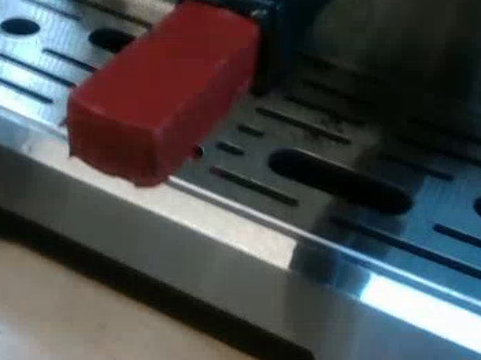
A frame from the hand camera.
farther from camera: the espresso machine or the red block?
the espresso machine
